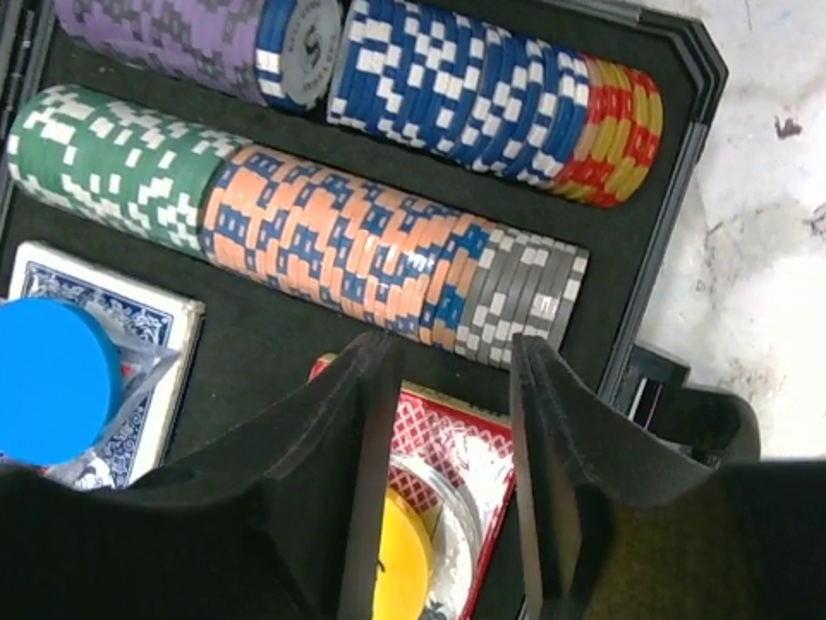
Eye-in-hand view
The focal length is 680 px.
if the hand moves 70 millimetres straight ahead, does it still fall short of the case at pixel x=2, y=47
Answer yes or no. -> yes
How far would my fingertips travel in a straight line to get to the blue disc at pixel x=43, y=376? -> 130 millimetres
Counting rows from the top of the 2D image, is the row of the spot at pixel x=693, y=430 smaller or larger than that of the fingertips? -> larger
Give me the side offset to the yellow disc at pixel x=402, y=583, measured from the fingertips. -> 15 millimetres to the left
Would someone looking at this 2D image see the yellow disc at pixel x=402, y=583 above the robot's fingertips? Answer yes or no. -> no
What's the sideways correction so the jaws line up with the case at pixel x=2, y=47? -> 147 millimetres to the left
